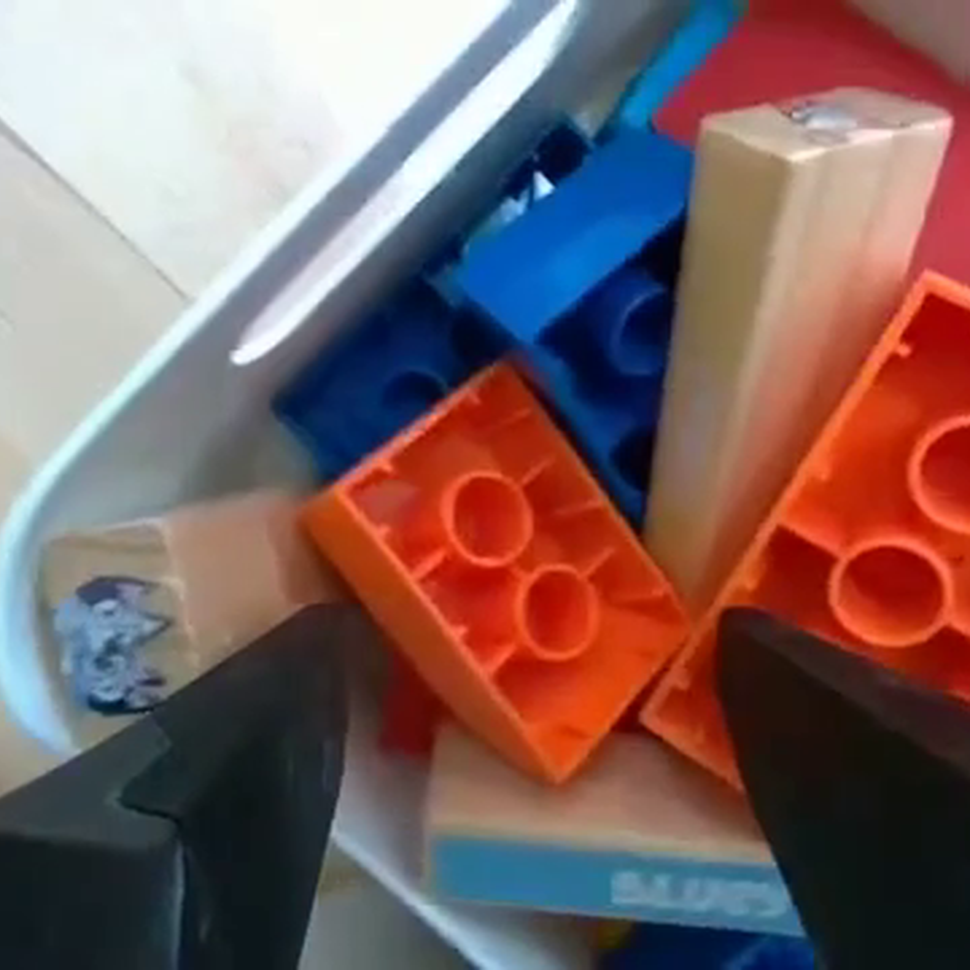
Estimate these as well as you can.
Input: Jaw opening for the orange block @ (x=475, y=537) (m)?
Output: 0.033 m.
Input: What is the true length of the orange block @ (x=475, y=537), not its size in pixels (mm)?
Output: 47 mm.
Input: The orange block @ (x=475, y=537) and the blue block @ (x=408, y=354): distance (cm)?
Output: 3.0 cm.
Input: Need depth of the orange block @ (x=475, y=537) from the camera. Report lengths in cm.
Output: 11.7 cm.
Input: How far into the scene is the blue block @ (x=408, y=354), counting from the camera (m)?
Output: 0.129 m.
